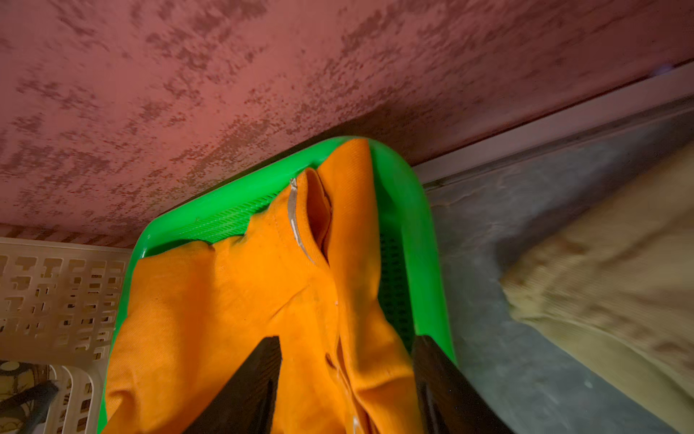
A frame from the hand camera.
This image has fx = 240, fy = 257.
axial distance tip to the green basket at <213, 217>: 0.15 meters
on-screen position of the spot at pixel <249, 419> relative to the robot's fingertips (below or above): below
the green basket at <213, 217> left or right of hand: left
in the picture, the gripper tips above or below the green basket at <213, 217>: below
